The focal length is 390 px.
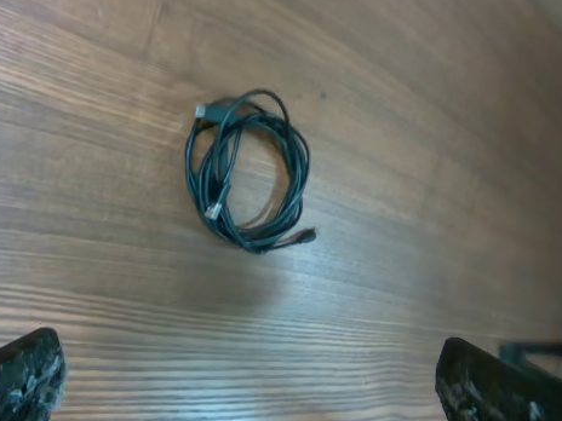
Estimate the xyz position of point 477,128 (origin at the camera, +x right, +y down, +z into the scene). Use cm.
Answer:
(26.9, -11.2, 55.6)

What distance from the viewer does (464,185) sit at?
0.550 meters

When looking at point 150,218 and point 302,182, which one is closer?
point 150,218

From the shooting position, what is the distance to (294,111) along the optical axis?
0.367 meters

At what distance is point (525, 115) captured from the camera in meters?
0.636

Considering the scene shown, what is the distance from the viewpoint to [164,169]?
29.7 centimetres

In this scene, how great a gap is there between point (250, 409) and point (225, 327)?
3.54 inches

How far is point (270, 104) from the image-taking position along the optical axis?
351mm

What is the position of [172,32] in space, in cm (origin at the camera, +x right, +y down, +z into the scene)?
(-8.2, -13.5, 29.2)

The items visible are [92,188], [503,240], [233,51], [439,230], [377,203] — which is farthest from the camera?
[503,240]

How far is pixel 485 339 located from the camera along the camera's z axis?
62.3cm

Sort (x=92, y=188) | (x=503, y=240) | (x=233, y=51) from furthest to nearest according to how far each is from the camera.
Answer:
(x=503, y=240), (x=233, y=51), (x=92, y=188)

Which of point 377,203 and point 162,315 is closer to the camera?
point 162,315

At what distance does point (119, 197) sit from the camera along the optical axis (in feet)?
0.913

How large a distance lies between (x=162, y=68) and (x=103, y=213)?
117 mm

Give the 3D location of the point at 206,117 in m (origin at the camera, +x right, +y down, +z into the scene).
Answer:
(-0.059, -0.073, 0.309)

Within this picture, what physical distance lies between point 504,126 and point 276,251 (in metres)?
0.438

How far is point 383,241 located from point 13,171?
36.6 centimetres

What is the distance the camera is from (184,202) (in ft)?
1.013

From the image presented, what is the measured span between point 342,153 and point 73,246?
0.266m

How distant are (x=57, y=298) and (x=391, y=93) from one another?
383 millimetres

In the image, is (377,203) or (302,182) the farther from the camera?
(377,203)

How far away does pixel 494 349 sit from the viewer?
0.645m
